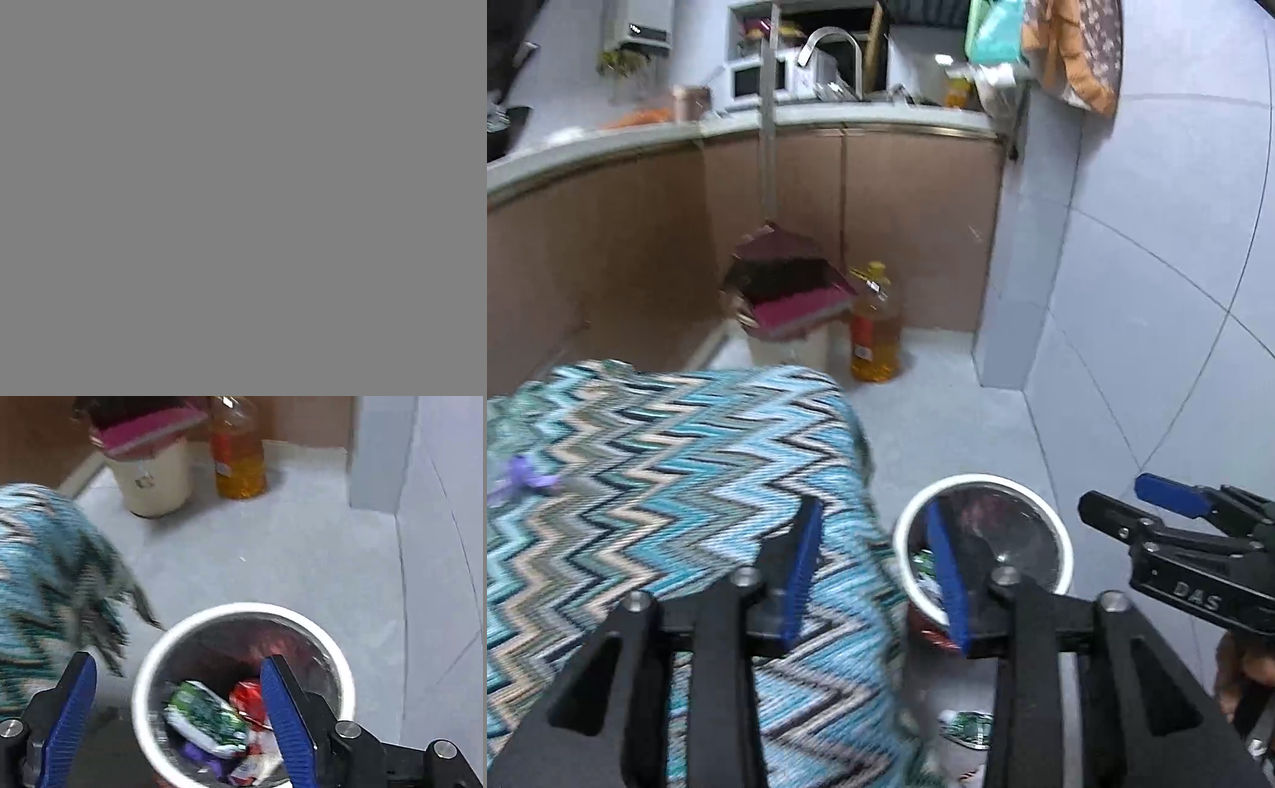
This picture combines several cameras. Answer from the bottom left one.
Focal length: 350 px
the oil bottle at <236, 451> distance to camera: 906 millimetres.
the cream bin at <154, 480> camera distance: 887 millimetres.
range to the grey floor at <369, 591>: 786 millimetres.
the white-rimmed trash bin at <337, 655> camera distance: 396 millimetres.
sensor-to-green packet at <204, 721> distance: 417 millimetres.
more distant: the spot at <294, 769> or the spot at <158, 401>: The spot at <158, 401>.
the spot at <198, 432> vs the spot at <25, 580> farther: The spot at <198, 432>.
